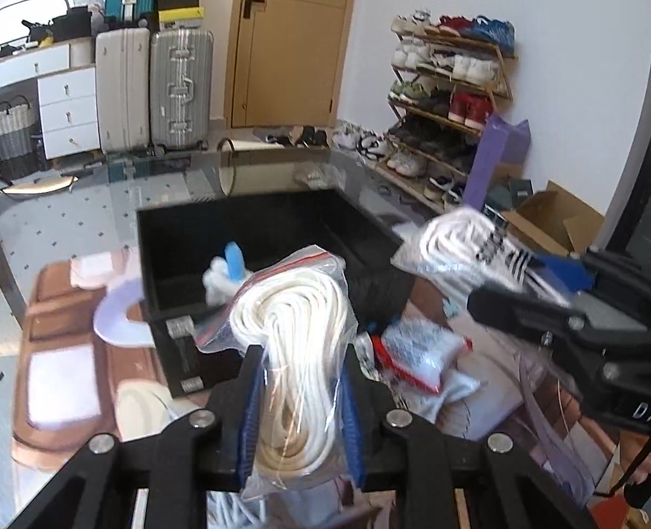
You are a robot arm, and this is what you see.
Input: How far does the camera sit from the red-and-white packet seen at 419,347?
Output: 0.212 m
Input: What is the depth value of the open black box seen at 271,233?
Output: 0.287 m
Input: Is pixel 520,195 less than 1.7 m out from the lens?
Output: Yes
Input: which one closer to camera, pixel 482,369 or pixel 450,111?
Output: Pixel 482,369
Input: How much distance separates the camera from pixel 41,398?
Output: 0.148 m
